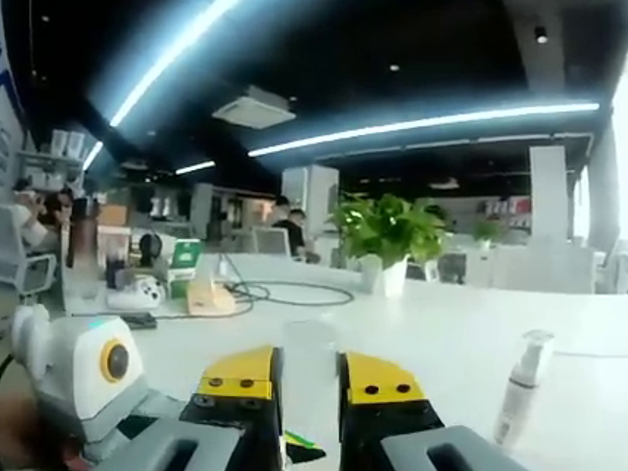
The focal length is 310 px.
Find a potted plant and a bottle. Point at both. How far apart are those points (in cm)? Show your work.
Potted plant: at (388, 231), depth ≈ 87.5 cm
Bottle: at (524, 377), depth ≈ 18.5 cm
Offset in the image plane ≈ 7.0 cm
Depth offset = 87.5 - 18.5 = 69.0 cm
Straight-line distance = sqrt(offset in the image plane^2 + depth offset^2) = sqrt(7.0^2 + 69.0^2) = 69.4 cm
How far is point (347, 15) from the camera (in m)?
2.317
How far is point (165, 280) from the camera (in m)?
0.693
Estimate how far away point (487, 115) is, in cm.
352.1
